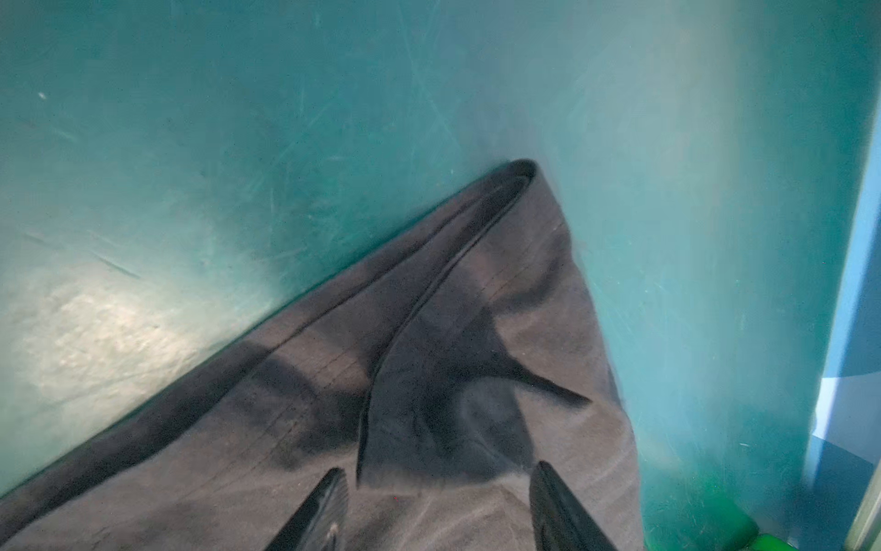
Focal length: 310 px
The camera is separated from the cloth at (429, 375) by 14 centimeters.
